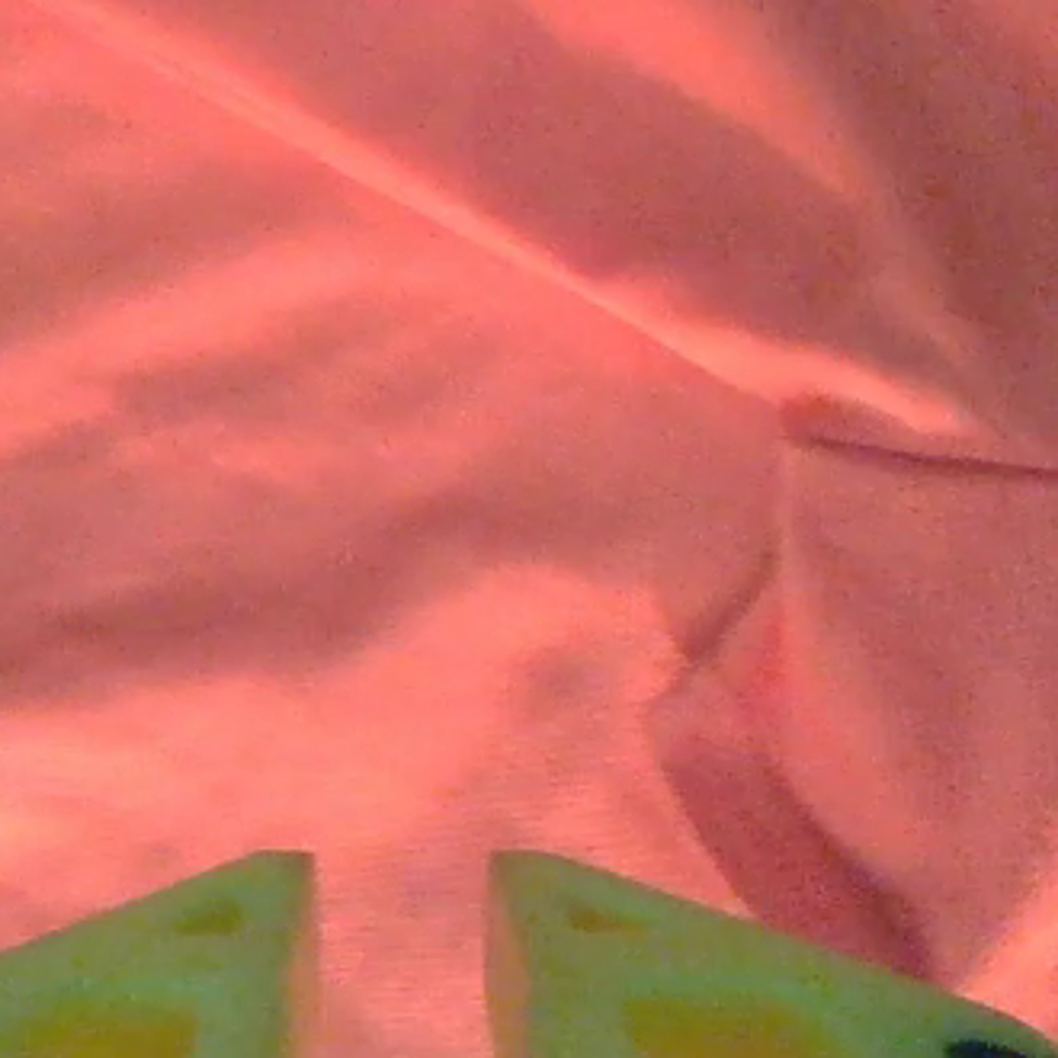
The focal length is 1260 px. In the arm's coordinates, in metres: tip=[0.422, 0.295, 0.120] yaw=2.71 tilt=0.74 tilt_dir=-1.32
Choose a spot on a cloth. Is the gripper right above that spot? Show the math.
Cloth: pixel (402, 274)
Going straight down, the gripper lands at: (753, 741)
Error right in the image ≈ -0.057 m
Error up in the image ≈ 0.075 m
Image right, in the arm's axes = (cos(yaw), sin(yaw)) = (cos(2.71), sin(2.71)) = (-0.908, 0.418)
Image up, in the arm's axes = (-sin(yaw), cos(yaw)) = (-0.418, -0.908)
Move = error right × image right + error up × image up = -0.057 × (-0.908, 0.418) + 0.075 × (-0.418, -0.908) = (0.020, -0.092) m
New position = tip + move = (0.422, 0.295) + (0.020, -0.092) = (0.442, 0.203) m
Length of the move = √(0.020² + (-0.092)²) = 0.094 m
Lined up (within 0.02 m)? 0.094 ≥ 0.02, so no
